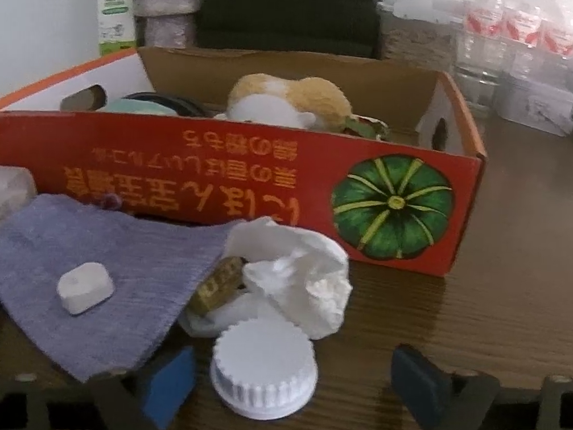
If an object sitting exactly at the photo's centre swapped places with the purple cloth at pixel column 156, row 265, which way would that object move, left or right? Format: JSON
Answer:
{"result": "left"}
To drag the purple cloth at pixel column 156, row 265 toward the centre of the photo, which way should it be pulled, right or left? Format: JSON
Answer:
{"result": "right"}
